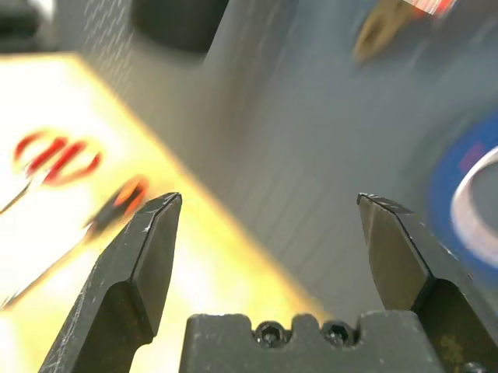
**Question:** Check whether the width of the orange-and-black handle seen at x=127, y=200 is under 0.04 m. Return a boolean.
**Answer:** true

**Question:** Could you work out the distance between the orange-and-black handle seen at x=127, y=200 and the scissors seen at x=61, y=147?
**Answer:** about 0.129 m

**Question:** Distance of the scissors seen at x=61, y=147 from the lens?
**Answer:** about 0.395 m

